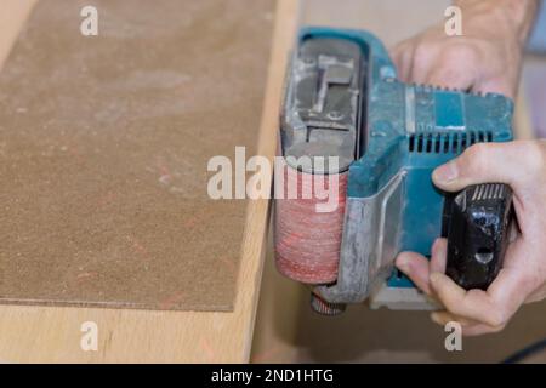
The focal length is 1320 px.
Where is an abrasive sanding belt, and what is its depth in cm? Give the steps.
Pixel: (308, 230)
Opposite edges: (308, 173), (308, 283)
Size in pixels = 283 - 173 = 110 px
Actual size ≈ 7.3 cm
Distance from the camera = focal length * actual size / size in pixels = 1320 * 7.3 / 110 = 87.6 cm
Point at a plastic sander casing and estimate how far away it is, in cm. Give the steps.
Pixel: (368, 166)
Opposite edges: (341, 309), (380, 43)
Size in pixels = sqrt((380 - 341)^2 + (309 - 43)^2) = 269 px
Actual size ≈ 18.9 cm
Distance from the camera = focal length * actual size / size in pixels = 1320 * 18.9 / 269 = 92.7 cm
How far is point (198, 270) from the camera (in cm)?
86.2
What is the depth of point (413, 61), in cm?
106.9
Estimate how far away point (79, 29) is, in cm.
109.1
